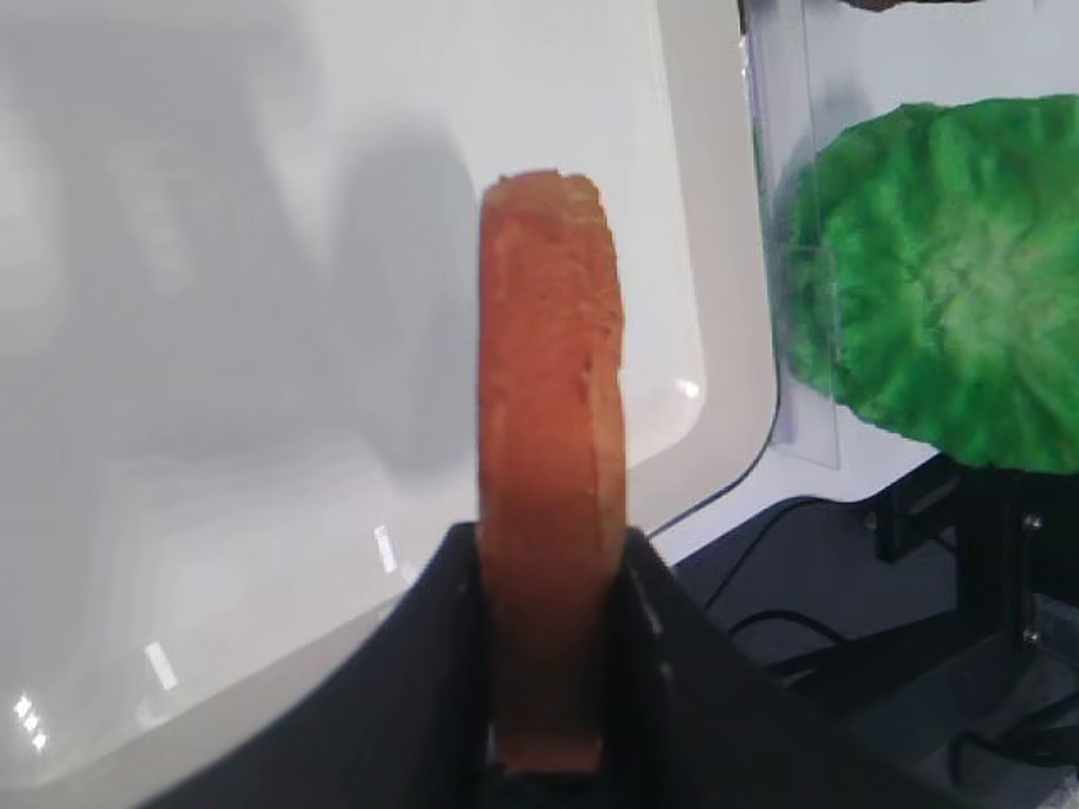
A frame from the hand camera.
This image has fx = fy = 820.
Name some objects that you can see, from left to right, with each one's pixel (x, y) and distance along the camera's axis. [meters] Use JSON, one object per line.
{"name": "white tray", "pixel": [238, 255], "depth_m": 0.196}
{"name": "clear plastic container", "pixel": [820, 69], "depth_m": 0.289}

